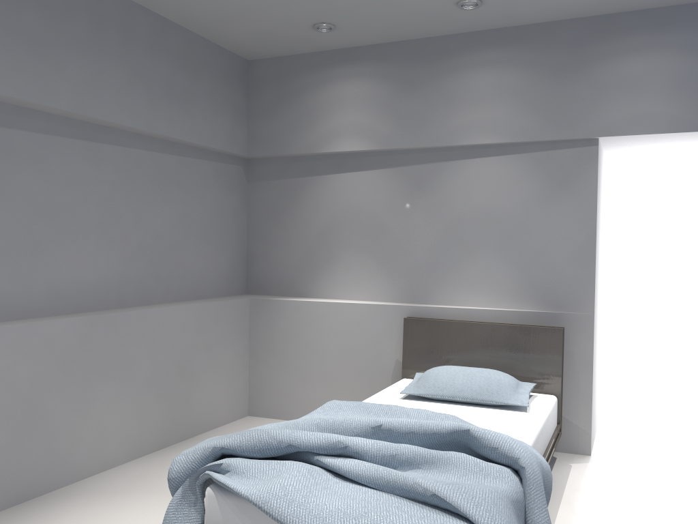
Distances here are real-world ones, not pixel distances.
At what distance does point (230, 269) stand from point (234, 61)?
62.6 inches

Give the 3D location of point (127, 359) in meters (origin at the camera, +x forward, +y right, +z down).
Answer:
(3.58, -1.31, 0.58)

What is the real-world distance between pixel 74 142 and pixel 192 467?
6.72 feet

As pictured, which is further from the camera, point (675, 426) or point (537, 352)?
point (675, 426)

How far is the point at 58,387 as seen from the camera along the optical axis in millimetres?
3187

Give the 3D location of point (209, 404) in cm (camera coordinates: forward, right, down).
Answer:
(422, -97, 99)

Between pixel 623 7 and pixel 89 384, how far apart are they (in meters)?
3.79

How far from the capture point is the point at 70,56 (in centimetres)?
321

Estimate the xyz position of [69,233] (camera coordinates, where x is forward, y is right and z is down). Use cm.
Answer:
(339, -157, -16)

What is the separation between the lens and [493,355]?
385 cm

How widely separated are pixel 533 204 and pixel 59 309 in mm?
2939

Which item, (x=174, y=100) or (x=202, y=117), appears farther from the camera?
(x=202, y=117)

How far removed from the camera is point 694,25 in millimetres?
3522

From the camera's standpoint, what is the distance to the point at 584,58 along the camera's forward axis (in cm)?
376

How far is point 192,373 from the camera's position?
4.07 metres

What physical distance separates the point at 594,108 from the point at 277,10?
6.74ft

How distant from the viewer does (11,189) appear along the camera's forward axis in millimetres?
3069

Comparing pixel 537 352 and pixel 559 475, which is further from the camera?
pixel 537 352

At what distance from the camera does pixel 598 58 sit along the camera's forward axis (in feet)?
12.2

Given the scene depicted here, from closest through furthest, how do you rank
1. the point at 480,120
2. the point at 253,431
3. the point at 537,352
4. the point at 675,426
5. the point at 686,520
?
the point at 253,431 → the point at 686,520 → the point at 537,352 → the point at 480,120 → the point at 675,426

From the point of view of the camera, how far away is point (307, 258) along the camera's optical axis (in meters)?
4.68

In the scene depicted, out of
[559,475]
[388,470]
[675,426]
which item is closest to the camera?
[388,470]

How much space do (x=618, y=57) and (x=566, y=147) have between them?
0.60 m
